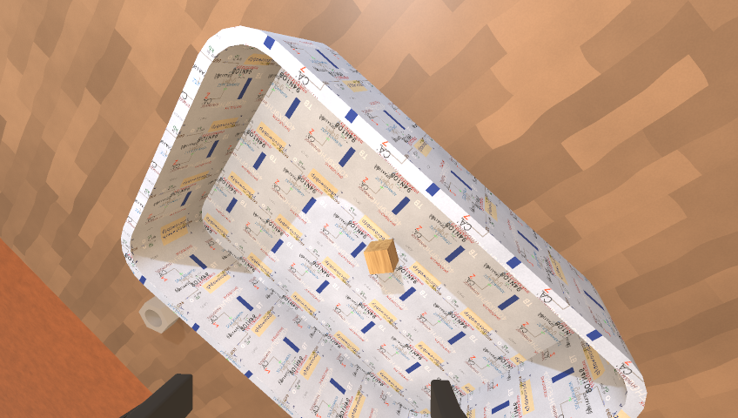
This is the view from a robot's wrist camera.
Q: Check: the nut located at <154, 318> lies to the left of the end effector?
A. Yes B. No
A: A
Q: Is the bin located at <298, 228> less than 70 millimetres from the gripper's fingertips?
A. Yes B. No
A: B
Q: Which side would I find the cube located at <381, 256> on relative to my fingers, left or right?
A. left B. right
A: B
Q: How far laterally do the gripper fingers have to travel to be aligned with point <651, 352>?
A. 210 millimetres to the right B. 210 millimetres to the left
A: A
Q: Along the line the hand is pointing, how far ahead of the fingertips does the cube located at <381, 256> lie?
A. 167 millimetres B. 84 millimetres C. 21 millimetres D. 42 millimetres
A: B
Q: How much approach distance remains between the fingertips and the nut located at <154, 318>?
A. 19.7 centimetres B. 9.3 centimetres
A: A
